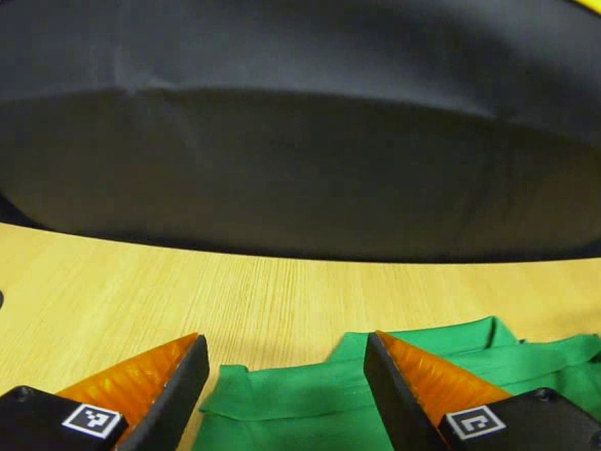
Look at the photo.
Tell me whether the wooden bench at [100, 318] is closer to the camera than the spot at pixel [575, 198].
Yes

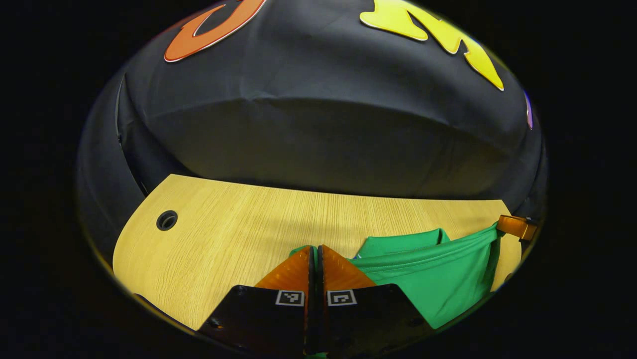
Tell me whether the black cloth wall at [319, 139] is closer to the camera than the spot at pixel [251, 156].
Yes

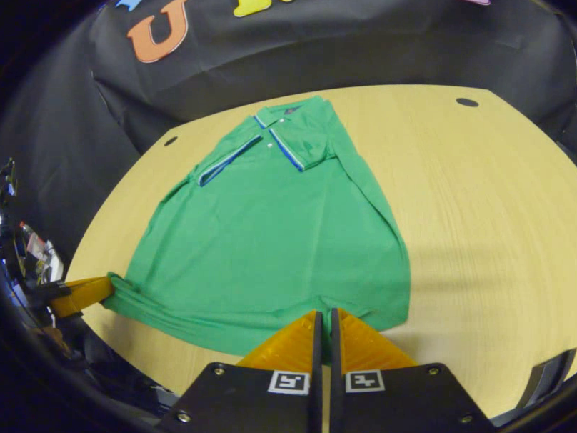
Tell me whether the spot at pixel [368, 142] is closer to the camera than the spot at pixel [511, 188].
No

